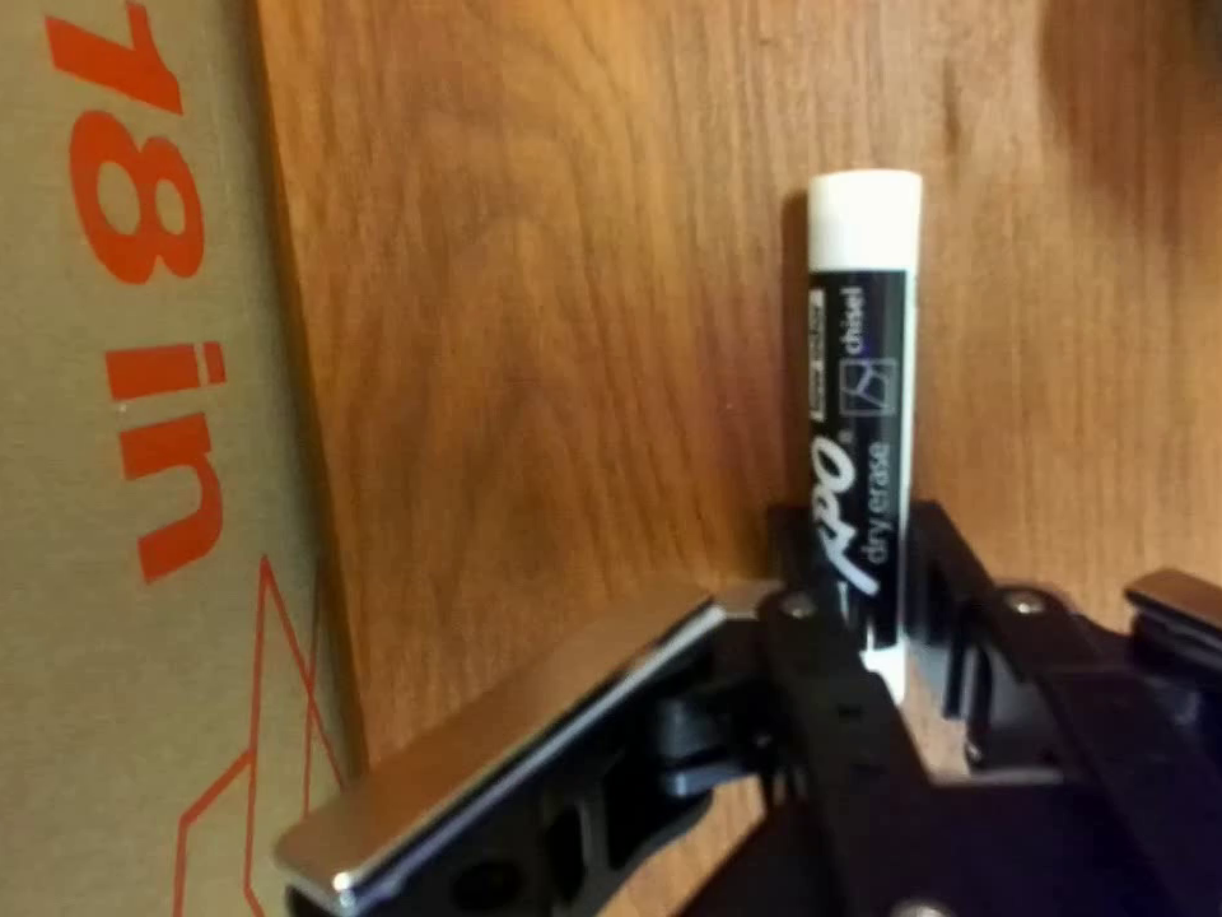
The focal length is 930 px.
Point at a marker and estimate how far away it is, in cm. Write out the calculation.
Pixel: (862, 201)
Edge pixels: (811, 431), (912, 435)
Apparent size = sqrt((912 - 811)^2 + (435 - 431)^2) = 101 px
Actual size: about 1.7 cm
Depth = focal length * actual size / apparent size = 930 * 1.7 / 101 = 15.7 cm
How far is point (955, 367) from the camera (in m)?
0.171
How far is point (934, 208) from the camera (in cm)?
16.6
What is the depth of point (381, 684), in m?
0.180
